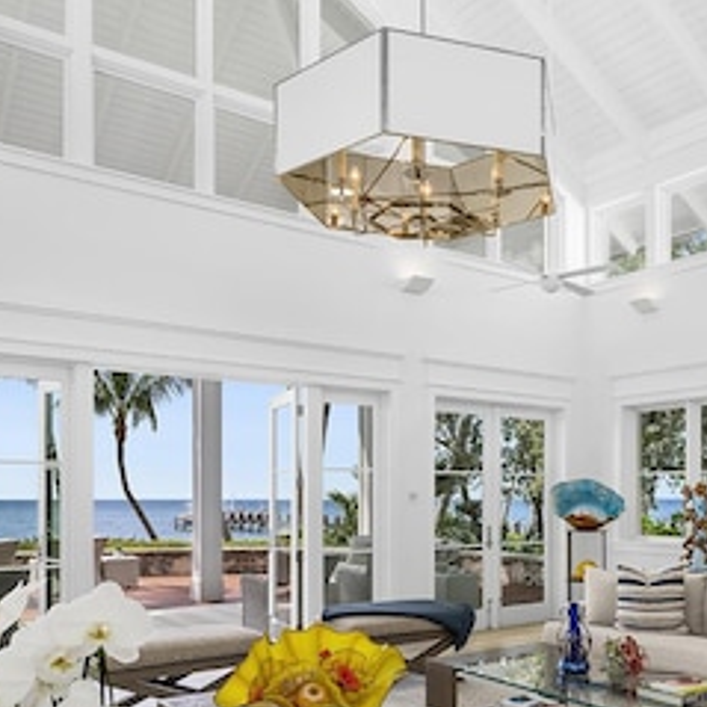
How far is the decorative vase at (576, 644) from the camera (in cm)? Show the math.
Opposite edges: (569, 602), (576, 678)
True size ≈ 37.5 cm
Apparent size = √((576 − 569)² + (678 − 602)²) = 76 px
Focal length ≈ 860 px
Distance from the camera = focal length × true size / apparent size = 860 × 37.5 / 76 = 424.3 cm
